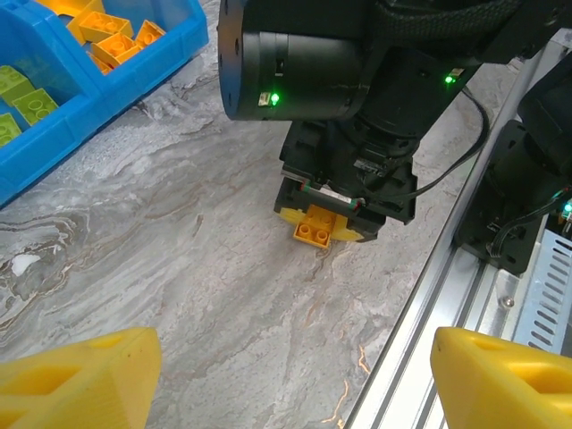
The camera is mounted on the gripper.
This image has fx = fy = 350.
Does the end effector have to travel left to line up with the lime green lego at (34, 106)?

Yes.

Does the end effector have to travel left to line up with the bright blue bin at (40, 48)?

Yes.

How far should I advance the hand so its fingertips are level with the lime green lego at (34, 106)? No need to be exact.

Approx. 29 centimeters.

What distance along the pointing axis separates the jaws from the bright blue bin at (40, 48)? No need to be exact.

Approx. 26 centimeters.

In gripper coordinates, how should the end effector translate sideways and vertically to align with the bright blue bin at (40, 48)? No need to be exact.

Left: 22 centimeters / up: 7 centimeters.

